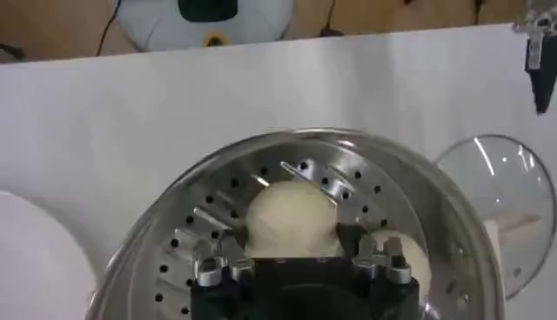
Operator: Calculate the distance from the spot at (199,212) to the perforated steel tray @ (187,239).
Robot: 0.025 m.
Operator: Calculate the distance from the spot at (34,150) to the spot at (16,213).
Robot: 0.076 m.
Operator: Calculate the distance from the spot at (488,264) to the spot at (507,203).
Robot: 0.366 m.
